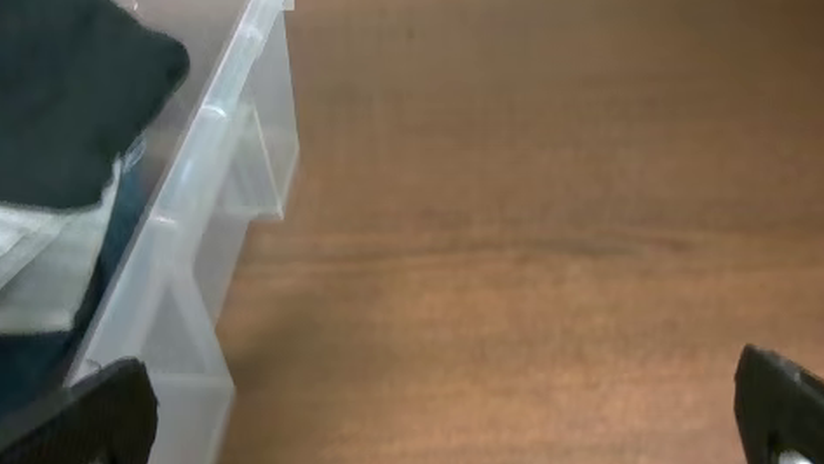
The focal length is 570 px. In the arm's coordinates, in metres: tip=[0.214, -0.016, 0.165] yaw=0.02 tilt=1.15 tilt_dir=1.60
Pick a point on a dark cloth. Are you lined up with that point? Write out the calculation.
Dark cloth: pixel (35, 79)
Where the gripper would land if lowered vertically: below the picture
Gap right in the picture ~ -0.174 m
Gap up in the picture ~ 0.161 m
Picture right, in the arm's axes = (cos(yaw), sin(yaw)) = (cos(0.02), sin(0.02)) = (1.000, 0.020)
Picture up, in the arm's axes = (-sin(yaw), cos(yaw)) = (-0.020, 1.000)
Move = gap right * picture right + gap up * picture up = -0.174 * (1.000, 0.020) + 0.161 * (-0.020, 1.000) = (-0.177, 0.158) m
Goal = tip + move = (0.214, -0.016) + (-0.177, 0.158) = (0.037, 0.142) m
Length of the move = sqrt((-0.177)**2 + 0.158**2) = 0.237 m
Lined up (within 0.02 m)? 0.237 >= 0.02, so no
